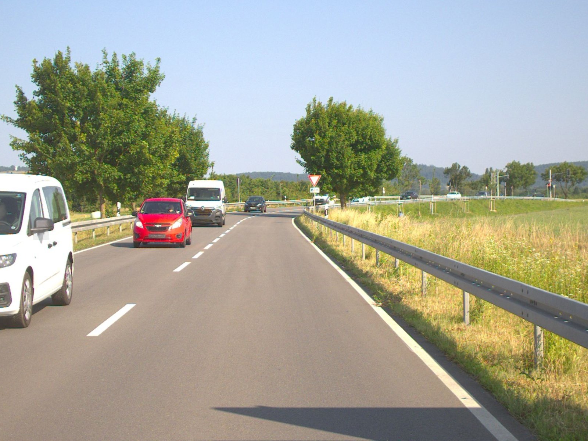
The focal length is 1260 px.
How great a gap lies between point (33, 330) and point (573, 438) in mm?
7967

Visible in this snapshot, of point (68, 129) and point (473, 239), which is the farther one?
point (68, 129)

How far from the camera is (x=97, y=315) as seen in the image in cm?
1596

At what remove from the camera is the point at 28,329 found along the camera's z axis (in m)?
14.4

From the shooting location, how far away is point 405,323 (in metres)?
15.4

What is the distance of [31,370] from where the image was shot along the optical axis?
1101cm

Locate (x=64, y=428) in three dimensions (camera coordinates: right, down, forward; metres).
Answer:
(-1.52, 1.37, 8.31)

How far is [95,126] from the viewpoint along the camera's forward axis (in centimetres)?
7181

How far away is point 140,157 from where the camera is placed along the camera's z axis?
225 feet

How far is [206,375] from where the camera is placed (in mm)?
10818

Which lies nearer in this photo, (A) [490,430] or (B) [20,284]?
(A) [490,430]

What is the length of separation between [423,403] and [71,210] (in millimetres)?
8631

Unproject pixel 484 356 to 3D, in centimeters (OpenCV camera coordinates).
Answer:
(178, 126, 1177)

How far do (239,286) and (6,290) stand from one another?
7.24 metres

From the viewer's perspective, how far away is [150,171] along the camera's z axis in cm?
6883

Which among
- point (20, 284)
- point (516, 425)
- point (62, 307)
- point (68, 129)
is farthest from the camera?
point (68, 129)

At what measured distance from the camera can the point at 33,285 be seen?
1472 cm

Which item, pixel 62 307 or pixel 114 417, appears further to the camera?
pixel 62 307

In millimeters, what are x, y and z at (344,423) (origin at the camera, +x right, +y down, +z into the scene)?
(343, 1369, 8552)

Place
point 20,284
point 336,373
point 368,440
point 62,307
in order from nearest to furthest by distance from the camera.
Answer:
point 368,440
point 336,373
point 20,284
point 62,307

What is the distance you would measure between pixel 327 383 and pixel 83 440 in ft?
9.81

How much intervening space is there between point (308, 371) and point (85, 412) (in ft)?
8.90

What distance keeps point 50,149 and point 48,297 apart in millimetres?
53929
